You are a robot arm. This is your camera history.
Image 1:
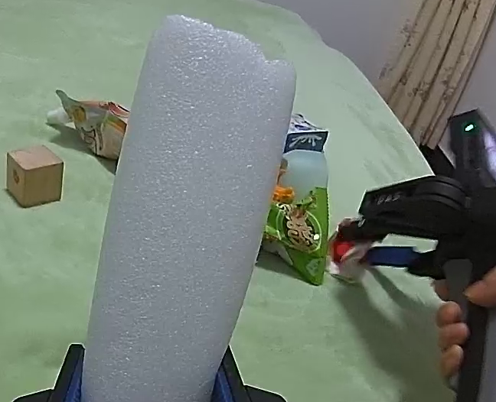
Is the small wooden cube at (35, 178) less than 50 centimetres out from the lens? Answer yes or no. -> Yes.
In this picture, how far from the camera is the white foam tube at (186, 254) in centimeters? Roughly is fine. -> 9 centimetres.
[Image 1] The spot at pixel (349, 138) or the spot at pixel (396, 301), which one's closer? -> The spot at pixel (396, 301).
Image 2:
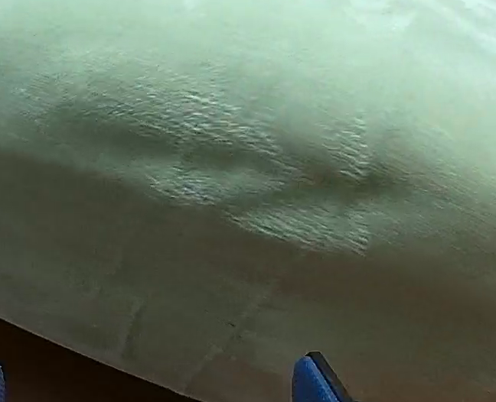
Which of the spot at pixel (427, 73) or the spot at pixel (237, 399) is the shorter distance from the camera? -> The spot at pixel (427, 73).
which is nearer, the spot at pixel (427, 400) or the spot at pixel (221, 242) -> The spot at pixel (221, 242).
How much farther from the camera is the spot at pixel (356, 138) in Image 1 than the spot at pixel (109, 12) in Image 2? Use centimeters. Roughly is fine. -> 55 centimetres.
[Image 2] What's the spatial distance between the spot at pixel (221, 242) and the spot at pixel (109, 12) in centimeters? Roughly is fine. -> 9 centimetres.
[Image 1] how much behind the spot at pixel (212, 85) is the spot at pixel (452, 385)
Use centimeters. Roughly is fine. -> 15 centimetres.
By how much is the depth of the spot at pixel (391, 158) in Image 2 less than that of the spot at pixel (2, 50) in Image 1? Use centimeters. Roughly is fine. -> 45 centimetres.
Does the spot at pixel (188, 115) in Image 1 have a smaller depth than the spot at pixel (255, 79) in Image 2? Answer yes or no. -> Yes.
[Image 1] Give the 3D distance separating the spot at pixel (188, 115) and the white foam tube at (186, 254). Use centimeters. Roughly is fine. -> 3 centimetres.
